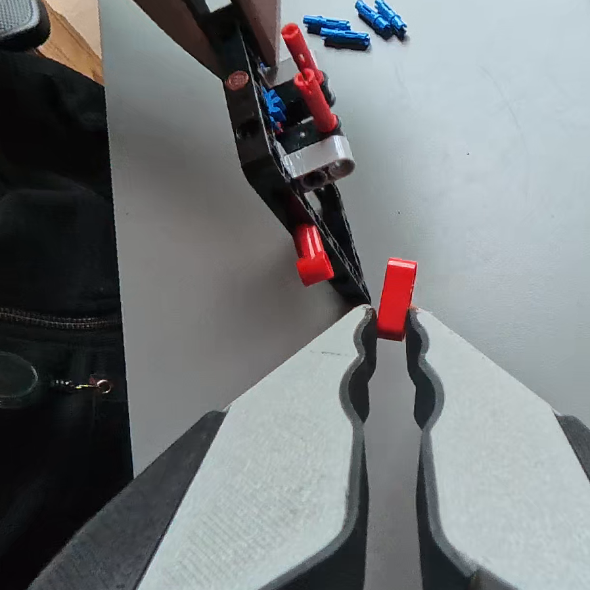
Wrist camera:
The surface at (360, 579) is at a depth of 7.2 centimeters.
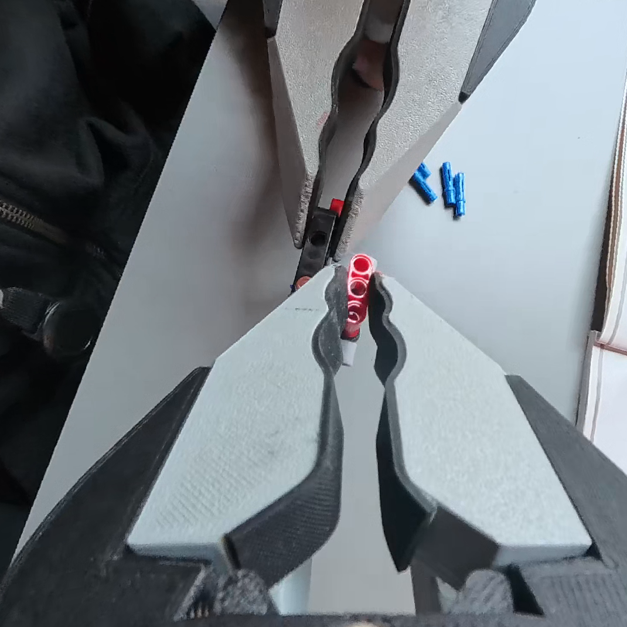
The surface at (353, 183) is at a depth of 15.0 centimeters.
